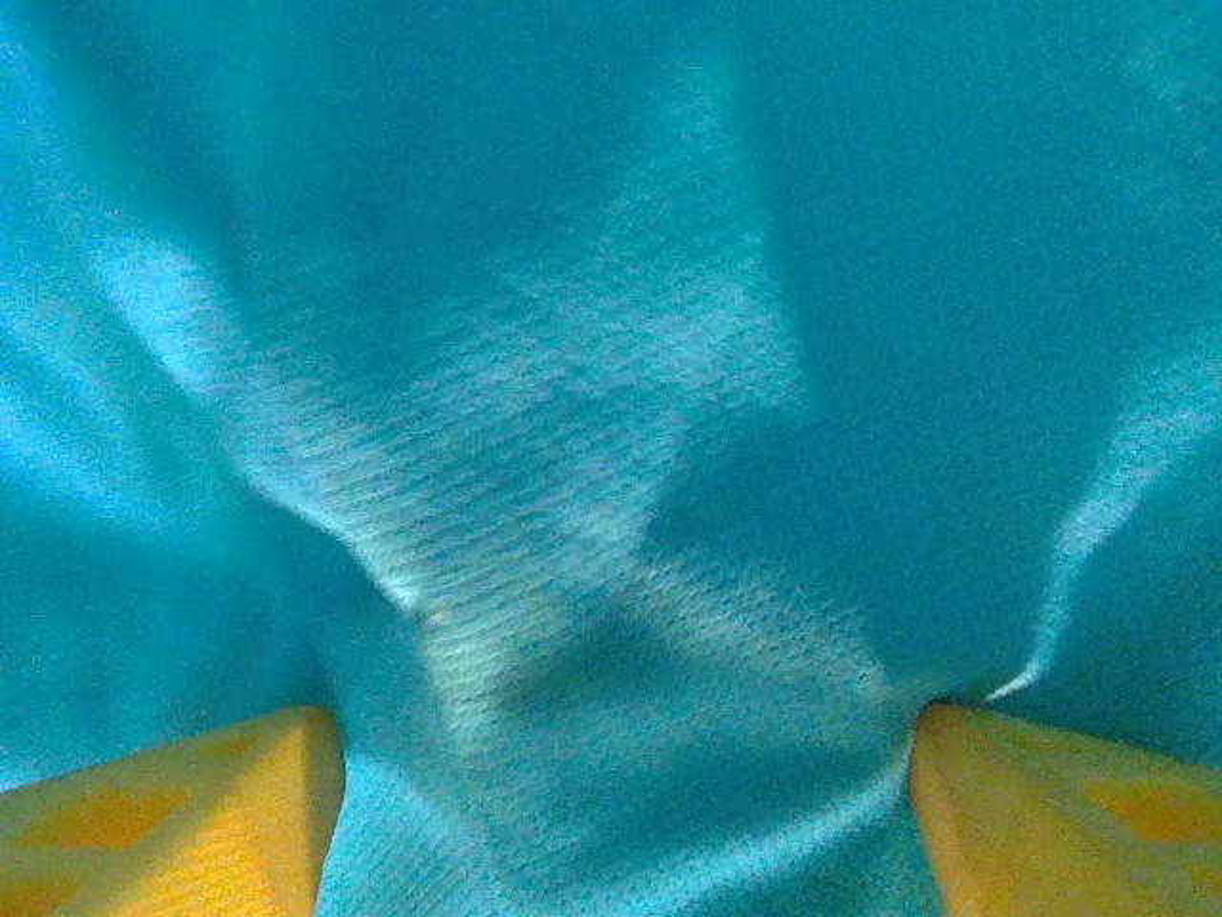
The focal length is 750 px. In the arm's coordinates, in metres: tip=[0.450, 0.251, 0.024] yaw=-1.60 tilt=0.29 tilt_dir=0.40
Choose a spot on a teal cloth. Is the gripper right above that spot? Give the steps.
Teal cloth: pixel (621, 400)
Spot straight below the gripper: (625, 743)
Offset right in the image ≈ 0.001 m
Offset up in the image ≈ 0.043 m
Image right, in the arm's axes = (cos(yaw), sin(yaw)) = (cos(-1.60), sin(-1.60)) = (-0.029, -1.000)
Image up, in the arm's axes = (-sin(yaw), cos(yaw)) = (1.000, -0.029)
Move = offset right × image right + offset up × image up = 0.001 × (-0.029, -1.000) + 0.043 × (1.000, -0.029) = (0.043, -0.002) m
Target = tip + move = (0.450, 0.251) + (0.043, -0.002) = (0.493, 0.249) m
Length of the move = √(0.043² + (-0.002)²) = 0.043 m
Lined up (within 0.02 m)? 0.043 ≥ 0.02, so no
